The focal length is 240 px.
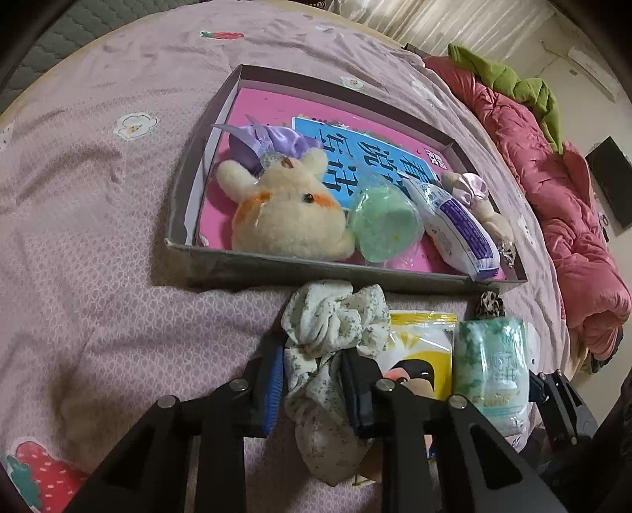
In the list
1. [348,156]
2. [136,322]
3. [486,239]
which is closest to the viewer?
[136,322]

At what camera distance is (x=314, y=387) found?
3.55 inches

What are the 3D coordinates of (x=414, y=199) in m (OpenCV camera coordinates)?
(0.079, -0.060, 0.172)

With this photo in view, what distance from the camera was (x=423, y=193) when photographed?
169 millimetres

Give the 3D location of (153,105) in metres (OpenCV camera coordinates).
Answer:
(-0.137, -0.146, 0.135)

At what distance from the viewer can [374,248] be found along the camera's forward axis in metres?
0.12

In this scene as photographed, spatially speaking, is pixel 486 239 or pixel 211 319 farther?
pixel 486 239

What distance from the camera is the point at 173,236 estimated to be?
0.08 m

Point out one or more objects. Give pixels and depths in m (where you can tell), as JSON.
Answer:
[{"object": "green round sponge", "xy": [385, 225], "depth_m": 0.116}, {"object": "purple bedsheet", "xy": [98, 236]}, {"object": "white floral scrunchie", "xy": [336, 315], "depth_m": 0.104}, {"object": "cream plush bunny", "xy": [292, 205], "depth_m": 0.101}, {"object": "green cloth", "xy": [544, 105]}]

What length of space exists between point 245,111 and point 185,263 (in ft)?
0.54

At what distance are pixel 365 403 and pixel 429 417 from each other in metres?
0.02

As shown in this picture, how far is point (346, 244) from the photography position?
0.379ft

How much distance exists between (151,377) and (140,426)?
38 millimetres

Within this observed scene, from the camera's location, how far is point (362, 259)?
0.419ft

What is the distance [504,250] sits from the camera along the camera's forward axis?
7.07 inches

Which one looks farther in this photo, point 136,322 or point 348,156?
point 348,156

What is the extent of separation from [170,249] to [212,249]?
0.058ft

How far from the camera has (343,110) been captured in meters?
0.23
